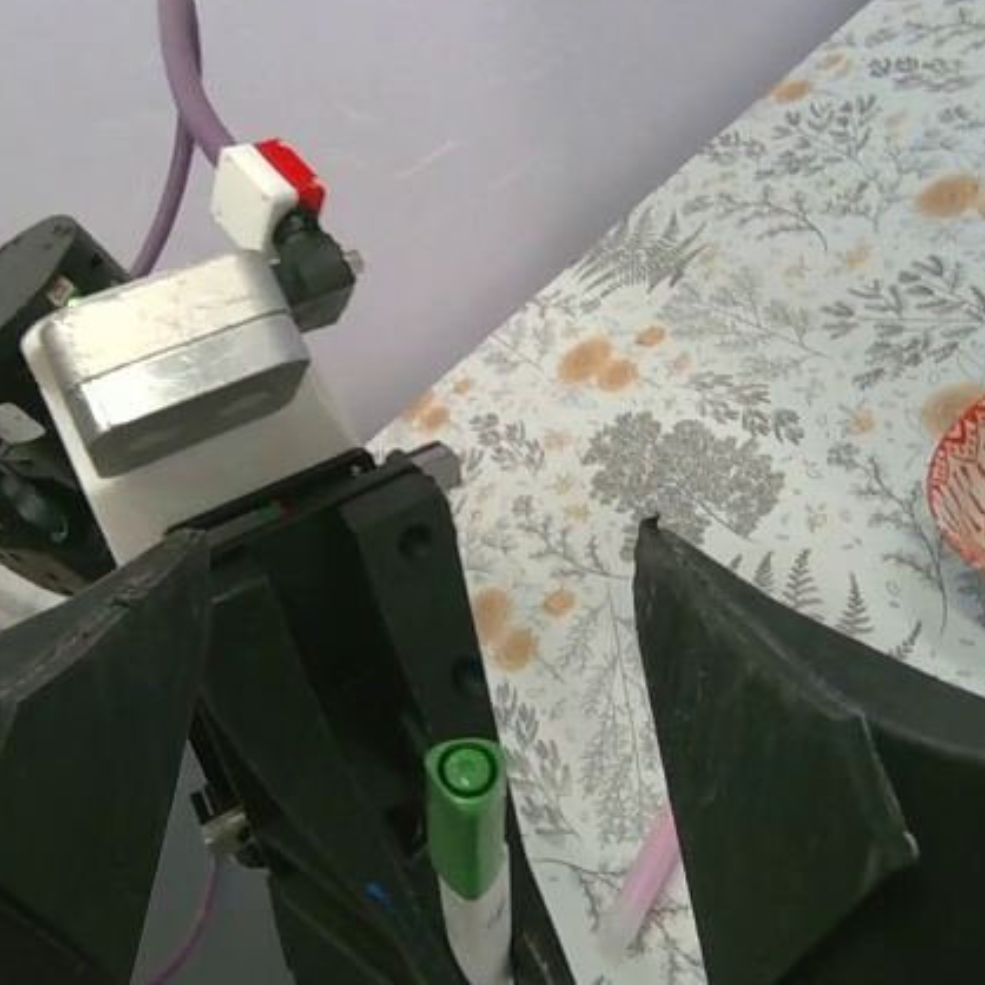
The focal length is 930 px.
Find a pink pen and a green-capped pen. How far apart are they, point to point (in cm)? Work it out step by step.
Pink pen: at (658, 856), depth ≈ 43.0 cm
Green-capped pen: at (465, 771), depth ≈ 13.8 cm
Gap across the image ≈ 18.0 cm
Depth gap = 43.0 - 13.8 = 29.2 cm
Distance = √(gap across the image² + depth gap²) = √(18.0² + 29.2²) = 34.3 cm
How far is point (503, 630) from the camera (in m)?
0.585
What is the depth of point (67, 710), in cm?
8.7
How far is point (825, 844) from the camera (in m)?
0.074
